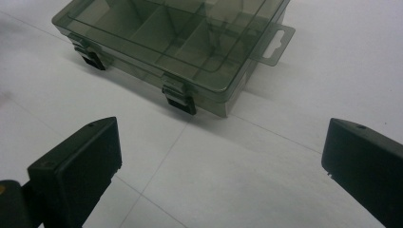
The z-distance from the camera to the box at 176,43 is 22.2 cm.
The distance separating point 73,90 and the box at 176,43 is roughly 12.2 cm.
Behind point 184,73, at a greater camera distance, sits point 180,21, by 5.2 cm.
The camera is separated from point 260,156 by 15.9 cm.
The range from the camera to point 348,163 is 8.0 cm.
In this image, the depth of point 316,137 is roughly 15.8 cm.
